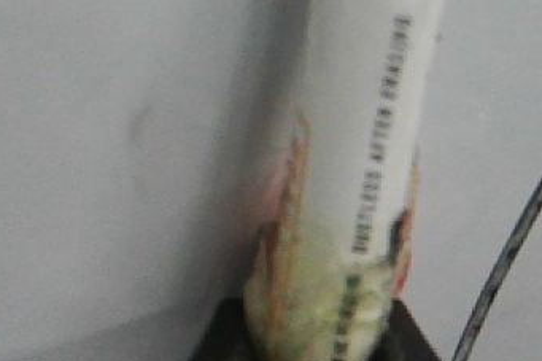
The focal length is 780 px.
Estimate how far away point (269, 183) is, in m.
0.104
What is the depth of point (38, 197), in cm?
9.0
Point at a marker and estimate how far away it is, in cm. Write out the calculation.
Location: (332, 260)
Opposite edges: (292, 149), (414, 171)
Size in the image = √((414 - 292)² + (171 - 149)²) = 124 px
Real size ≈ 1.5 cm
Distance = focal length × real size / size in the image = 780 × 1.5 / 124 = 9.4 cm
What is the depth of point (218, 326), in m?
0.102
